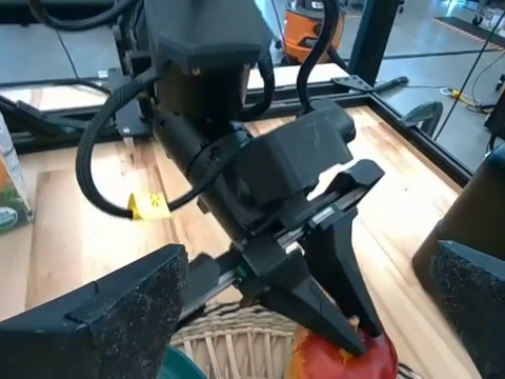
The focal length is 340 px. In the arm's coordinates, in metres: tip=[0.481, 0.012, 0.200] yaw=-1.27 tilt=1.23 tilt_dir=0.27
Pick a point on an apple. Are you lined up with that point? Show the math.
Apple: at (343, 356)
Where the gripper would land if it went straight down: below the picture
Offset right in the picture ≈ 0.035 m
Offset up in the picture ≈ 0.019 m
Picture right, in the arm's axes = (cos(yaw), sin(yaw)) = (cos(-1.27), sin(-1.27)) = (0.296, -0.955)
Picture up, in the arm's axes = (-sin(yaw), cos(yaw)) = (0.955, 0.296)
Move = offset right * picture right + offset up * picture up = 0.035 * (0.296, -0.955) + 0.019 * (0.955, 0.296) = (0.029, -0.028) m
Target = tip + move = (0.481, 0.012) + (0.029, -0.028) = (0.510, -0.016) m
Length of the move = sqrt(0.029^2 + (-0.028)^2) = 0.040 m
Lined up (within 0.02 m)? 0.040 >= 0.02, so no
